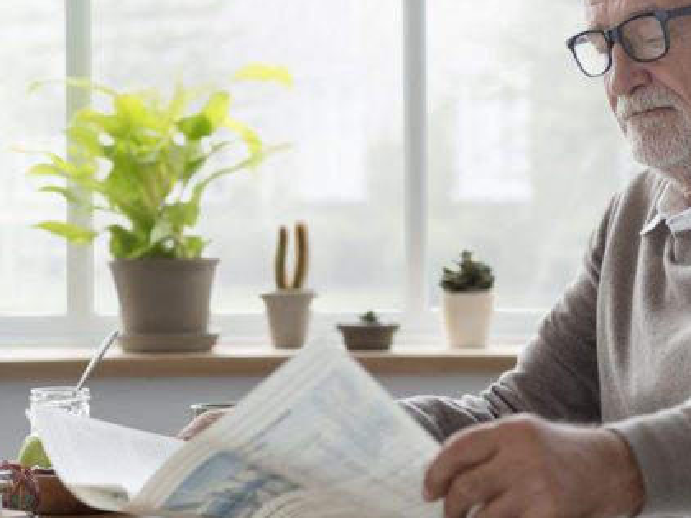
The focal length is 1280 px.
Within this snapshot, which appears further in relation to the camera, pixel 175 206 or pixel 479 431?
pixel 175 206

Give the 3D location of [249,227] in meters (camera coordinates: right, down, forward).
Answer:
(-0.21, -0.07, 2.87)

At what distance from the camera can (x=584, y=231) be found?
112 inches

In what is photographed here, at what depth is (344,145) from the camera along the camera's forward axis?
9.41ft

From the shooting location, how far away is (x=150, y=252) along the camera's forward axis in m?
2.62

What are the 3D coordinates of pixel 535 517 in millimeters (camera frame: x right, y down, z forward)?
(117, 159, 787)

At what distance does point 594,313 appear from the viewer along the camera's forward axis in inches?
65.3

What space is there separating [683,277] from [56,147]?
1759mm

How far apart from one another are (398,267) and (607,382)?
1.34 metres

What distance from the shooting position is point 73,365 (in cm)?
258

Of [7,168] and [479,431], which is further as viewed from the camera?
[7,168]

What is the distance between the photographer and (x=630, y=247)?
162 centimetres

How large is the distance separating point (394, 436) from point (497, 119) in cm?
210

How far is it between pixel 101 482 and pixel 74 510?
0.30 m

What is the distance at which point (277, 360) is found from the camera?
2557 mm

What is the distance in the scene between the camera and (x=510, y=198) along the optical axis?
286 centimetres

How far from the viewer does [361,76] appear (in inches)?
113

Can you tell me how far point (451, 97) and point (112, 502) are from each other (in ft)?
6.39

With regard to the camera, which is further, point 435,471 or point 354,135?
point 354,135

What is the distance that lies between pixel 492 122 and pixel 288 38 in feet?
1.62

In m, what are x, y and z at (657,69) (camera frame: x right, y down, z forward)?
(0.36, -0.22, 1.46)
